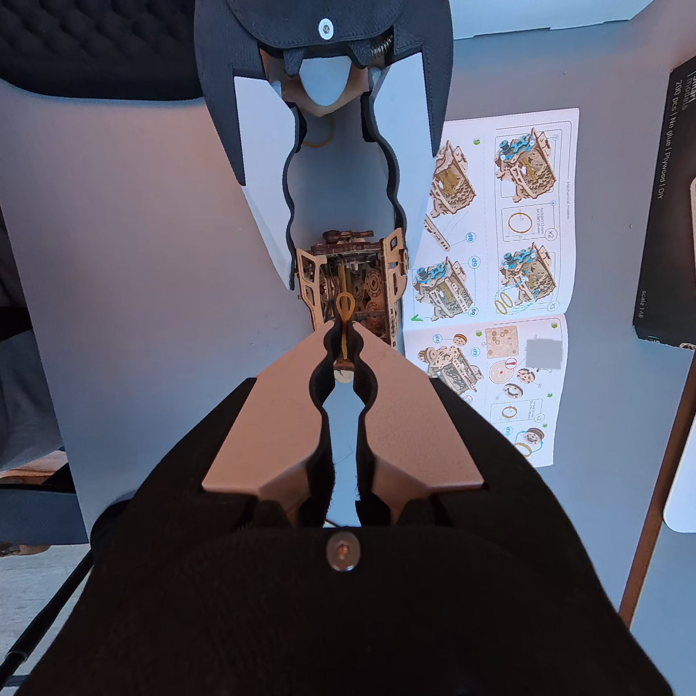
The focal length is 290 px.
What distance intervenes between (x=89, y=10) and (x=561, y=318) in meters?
0.396

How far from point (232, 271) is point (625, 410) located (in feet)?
1.249

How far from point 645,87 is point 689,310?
16.6 cm

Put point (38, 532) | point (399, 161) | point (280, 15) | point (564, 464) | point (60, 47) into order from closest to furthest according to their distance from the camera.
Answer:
point (280, 15)
point (399, 161)
point (60, 47)
point (564, 464)
point (38, 532)

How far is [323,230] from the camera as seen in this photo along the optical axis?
232 millimetres

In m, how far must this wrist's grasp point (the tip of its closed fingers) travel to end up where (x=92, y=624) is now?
0.127

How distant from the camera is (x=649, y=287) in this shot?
24.0 centimetres

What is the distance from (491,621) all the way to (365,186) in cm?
24.6

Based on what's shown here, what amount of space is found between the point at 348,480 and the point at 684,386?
33.0cm

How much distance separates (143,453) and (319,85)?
31.8 centimetres

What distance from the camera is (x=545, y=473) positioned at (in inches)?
11.53

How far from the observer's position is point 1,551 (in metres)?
1.129

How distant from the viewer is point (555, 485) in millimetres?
297

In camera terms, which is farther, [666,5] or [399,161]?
[666,5]

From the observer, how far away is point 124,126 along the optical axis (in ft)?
0.692

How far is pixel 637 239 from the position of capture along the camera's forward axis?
240 millimetres

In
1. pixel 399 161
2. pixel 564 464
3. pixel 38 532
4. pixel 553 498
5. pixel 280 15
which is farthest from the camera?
pixel 38 532

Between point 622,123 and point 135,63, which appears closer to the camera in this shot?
point 135,63

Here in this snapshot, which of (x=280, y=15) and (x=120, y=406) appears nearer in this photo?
(x=280, y=15)

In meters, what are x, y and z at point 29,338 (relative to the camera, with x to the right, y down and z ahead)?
(-0.303, -0.009, 0.278)

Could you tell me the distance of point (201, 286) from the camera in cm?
24.0

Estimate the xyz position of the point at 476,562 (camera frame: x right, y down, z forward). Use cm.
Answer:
(2.1, 3.6, 4.9)

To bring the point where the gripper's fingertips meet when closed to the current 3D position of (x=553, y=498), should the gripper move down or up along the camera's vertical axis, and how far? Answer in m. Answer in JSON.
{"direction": "down", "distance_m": 0.045}

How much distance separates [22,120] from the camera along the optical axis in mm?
208

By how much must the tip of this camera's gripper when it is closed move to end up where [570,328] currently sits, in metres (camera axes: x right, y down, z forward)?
(0.197, -0.004, 0.104)

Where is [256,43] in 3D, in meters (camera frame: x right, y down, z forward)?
(-0.036, -0.120, 0.115)

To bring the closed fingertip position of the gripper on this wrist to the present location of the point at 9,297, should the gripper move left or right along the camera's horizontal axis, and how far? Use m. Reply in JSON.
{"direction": "left", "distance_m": 0.293}
